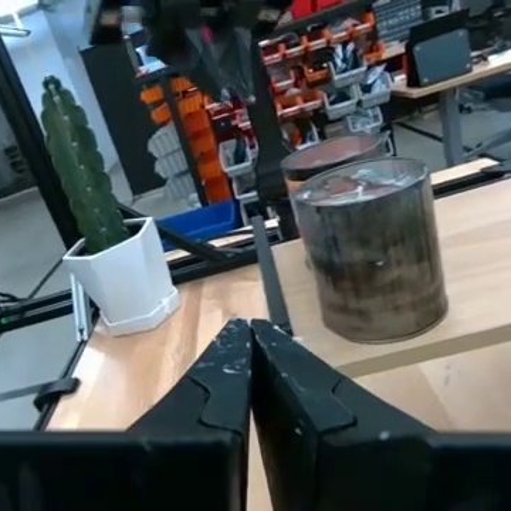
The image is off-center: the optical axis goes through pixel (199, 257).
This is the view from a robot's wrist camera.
> What is the 3D position of the cactus relative to the camera, given as x, y, z in cm with axes x forward, y left, z up?
(62.4, 16.8, 13.6)
> Please state where the lid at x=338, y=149 is relative to the camera as three numbers (x, y, z) in cm, using axes x forward, y left, z up.
(35.7, -10.6, 8.4)
